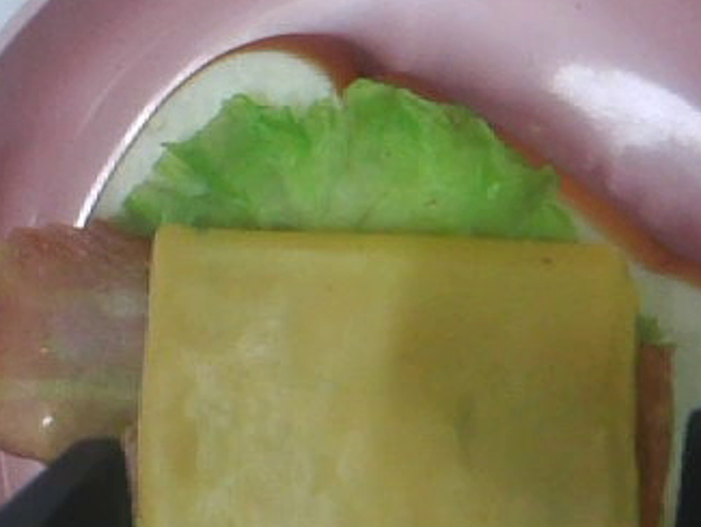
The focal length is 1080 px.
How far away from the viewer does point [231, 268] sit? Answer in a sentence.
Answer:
The depth is 18.3 cm.
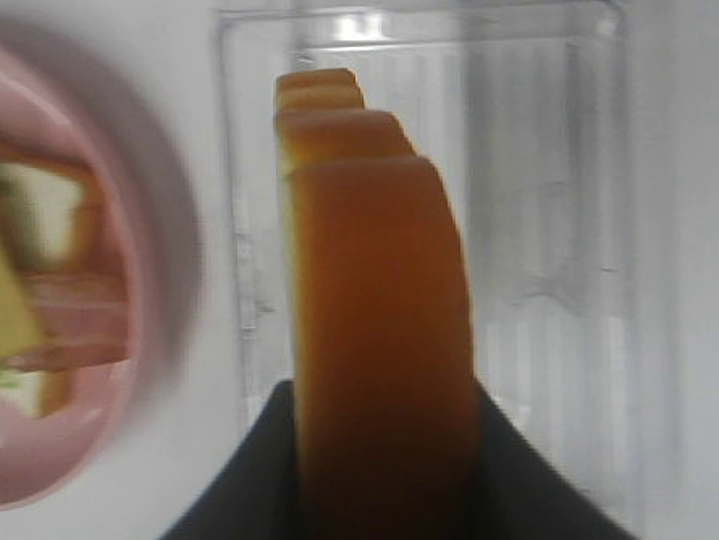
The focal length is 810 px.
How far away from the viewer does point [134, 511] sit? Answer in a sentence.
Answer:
The depth is 36.9 cm.
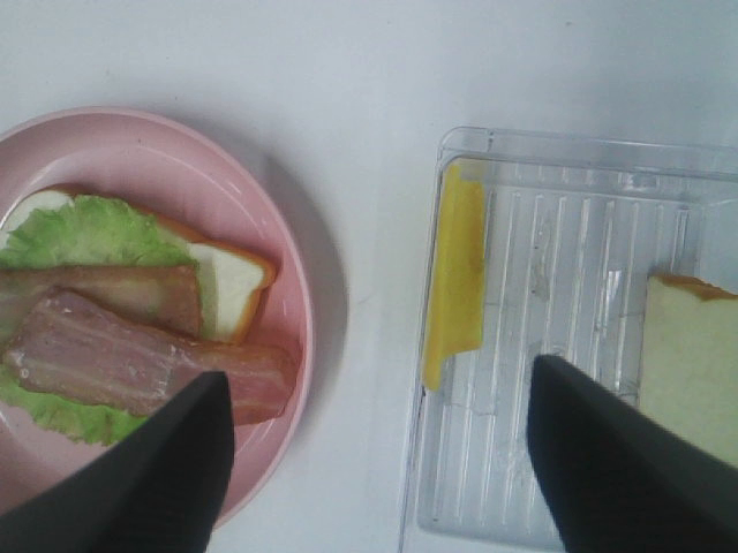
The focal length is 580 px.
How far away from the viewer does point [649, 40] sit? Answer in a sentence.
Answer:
The depth is 27.4 cm.
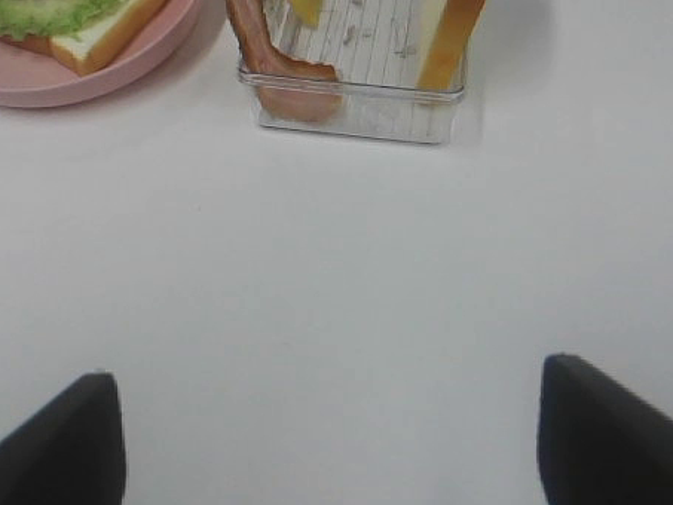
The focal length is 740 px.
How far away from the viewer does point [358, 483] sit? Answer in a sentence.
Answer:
The depth is 34.8 cm.
